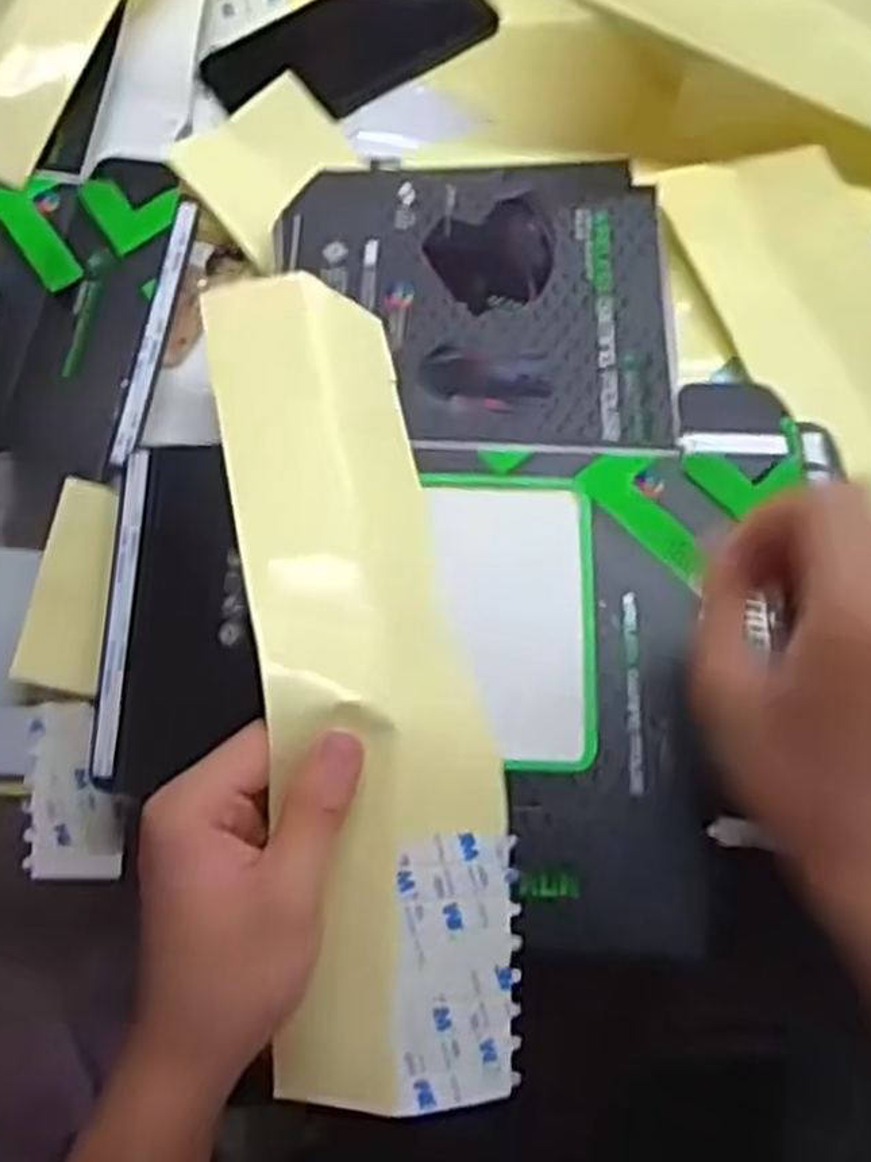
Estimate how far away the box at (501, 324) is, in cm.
51.5
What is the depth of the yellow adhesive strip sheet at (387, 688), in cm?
41.9
